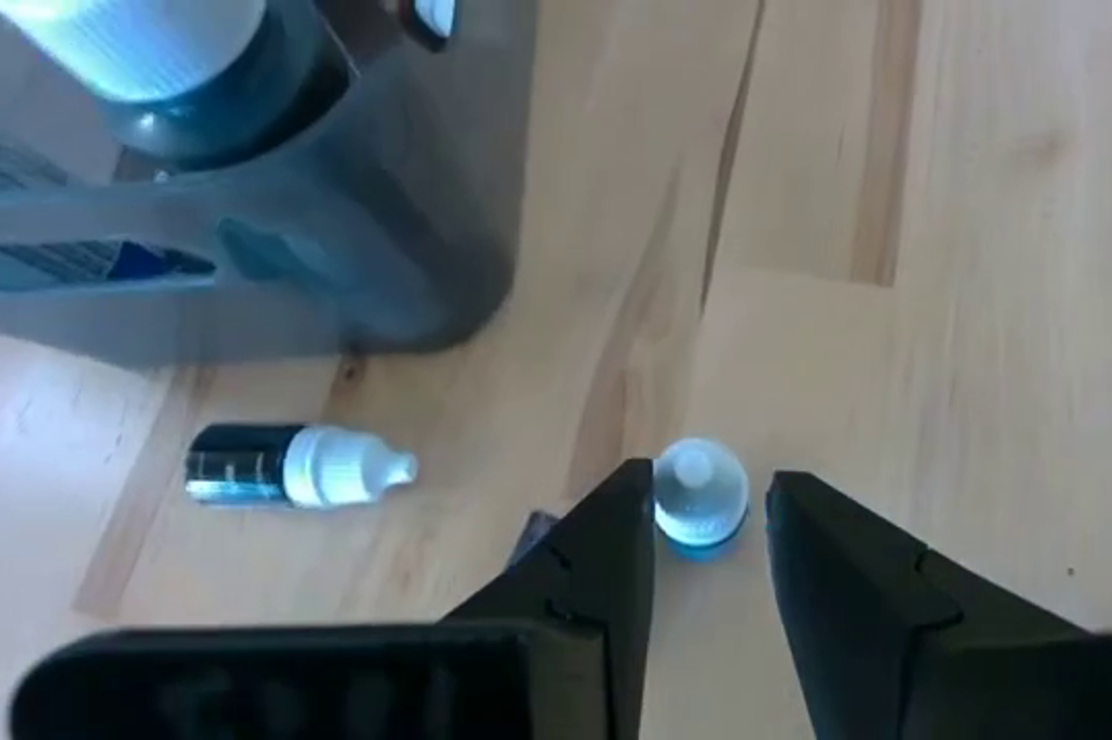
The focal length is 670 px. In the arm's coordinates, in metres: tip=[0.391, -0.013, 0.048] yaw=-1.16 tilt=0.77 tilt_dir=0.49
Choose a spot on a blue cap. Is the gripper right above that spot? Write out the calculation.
Blue cap: pixel (699, 499)
Going straight down, the gripper lands at: (716, 497)
Gap right in the picture ≈ -0.002 m
Gap up in the picture ≈ 0.000 m
Picture right, in the arm's axes = (cos(yaw), sin(yaw)) = (cos(-1.16), sin(-1.16)) = (0.399, -0.917)
Picture up, in the arm's axes = (-sin(yaw), cos(yaw)) = (0.917, 0.399)
Move = gap right · picture right + gap up · picture up = -0.002 · (0.399, -0.917) + 0.000 · (0.917, 0.399) = (-0.001, 0.002) m
Target = tip + move = (0.391, -0.013) + (-0.001, 0.002) = (0.390, -0.011) m
Length of the move = √((-0.001)² + 0.002²) = 0.002 m
Lined up (within 0.02 m)? 0.002 < 0.02, so yes
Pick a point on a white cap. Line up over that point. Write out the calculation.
White cap: pixel (298, 470)
Going straight down, the gripper lands at: (716, 497)
Gap right in the picture ≈ -0.083 m
Gap up in the picture ≈ 0.010 m
Picture right, in the arm's axes = (cos(yaw), sin(yaw)) = (cos(-1.16), sin(-1.16)) = (0.399, -0.917)
Picture up, in the arm's axes = (-sin(yaw), cos(yaw)) = (0.917, 0.399)
Move = gap right · picture right + gap up · picture up = -0.083 · (0.399, -0.917) + 0.010 · (0.917, 0.399) = (-0.024, 0.080) m
Target = tip + move = (0.391, -0.013) + (-0.024, 0.080) = (0.367, 0.067) m
Length of the move = √((-0.024)² + 0.080²) = 0.084 m
Lined up already (within 0.02 m)? 0.084 ≥ 0.02, so no
